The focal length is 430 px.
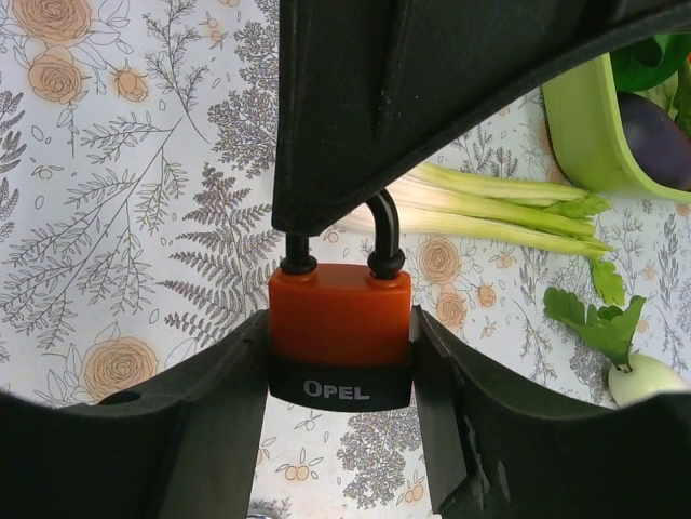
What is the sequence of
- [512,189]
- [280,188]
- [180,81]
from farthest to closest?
[512,189] > [180,81] > [280,188]

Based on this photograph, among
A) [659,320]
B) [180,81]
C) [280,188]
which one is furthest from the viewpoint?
[659,320]

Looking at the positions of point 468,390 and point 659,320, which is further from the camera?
point 659,320

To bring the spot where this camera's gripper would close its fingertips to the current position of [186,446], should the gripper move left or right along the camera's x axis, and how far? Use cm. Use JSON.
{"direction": "left", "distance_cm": 2.4}

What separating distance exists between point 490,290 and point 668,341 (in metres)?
0.25

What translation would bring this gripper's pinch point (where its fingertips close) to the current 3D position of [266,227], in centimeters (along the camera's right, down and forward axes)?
(-5.3, -4.4, 13.9)

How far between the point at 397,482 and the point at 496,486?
0.916 feet

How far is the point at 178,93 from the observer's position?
272 mm

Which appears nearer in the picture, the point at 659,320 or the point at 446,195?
the point at 446,195

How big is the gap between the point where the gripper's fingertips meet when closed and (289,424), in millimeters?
166

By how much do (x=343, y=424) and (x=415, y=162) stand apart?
24.4 cm

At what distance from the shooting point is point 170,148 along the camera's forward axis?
0.878ft

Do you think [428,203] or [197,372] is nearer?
[197,372]

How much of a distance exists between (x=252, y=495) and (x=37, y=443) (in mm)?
269

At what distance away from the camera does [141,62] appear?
10.41 inches

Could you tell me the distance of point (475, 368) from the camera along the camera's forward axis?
91 millimetres

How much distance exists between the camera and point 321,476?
11.46 inches

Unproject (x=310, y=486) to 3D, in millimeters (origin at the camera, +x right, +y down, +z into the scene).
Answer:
(-24, 151, 287)

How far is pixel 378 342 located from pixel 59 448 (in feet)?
0.29

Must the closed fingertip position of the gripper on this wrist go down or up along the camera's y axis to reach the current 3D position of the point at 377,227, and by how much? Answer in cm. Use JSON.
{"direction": "up", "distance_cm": 2.9}

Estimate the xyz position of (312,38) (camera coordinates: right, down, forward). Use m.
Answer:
(-0.007, -0.045, 0.084)

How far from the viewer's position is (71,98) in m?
0.25

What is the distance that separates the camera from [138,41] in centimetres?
26.5

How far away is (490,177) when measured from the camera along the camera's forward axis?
33.9cm

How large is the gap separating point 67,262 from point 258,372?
0.18m

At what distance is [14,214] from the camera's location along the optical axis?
0.763ft

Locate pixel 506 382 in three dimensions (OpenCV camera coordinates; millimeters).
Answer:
(32, 23, 84)
